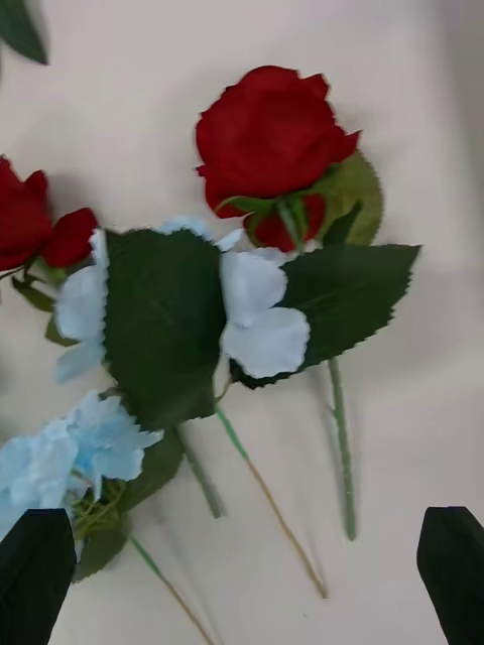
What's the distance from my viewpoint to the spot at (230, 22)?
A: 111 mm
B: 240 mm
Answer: B
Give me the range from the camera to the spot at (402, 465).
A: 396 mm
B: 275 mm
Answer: B
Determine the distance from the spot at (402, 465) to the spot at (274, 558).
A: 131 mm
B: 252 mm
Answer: A
